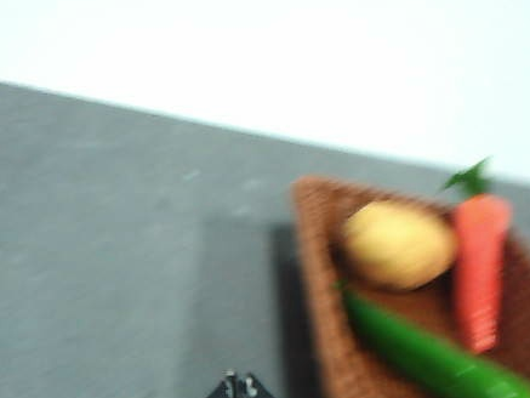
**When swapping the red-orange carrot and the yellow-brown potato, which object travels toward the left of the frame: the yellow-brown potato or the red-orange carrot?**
The red-orange carrot.

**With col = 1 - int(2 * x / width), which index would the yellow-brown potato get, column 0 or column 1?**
Column 0.

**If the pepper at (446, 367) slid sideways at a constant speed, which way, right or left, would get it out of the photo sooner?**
Right.

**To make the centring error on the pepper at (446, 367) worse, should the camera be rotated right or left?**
Left.

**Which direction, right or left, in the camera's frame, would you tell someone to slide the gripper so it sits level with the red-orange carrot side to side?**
Right.

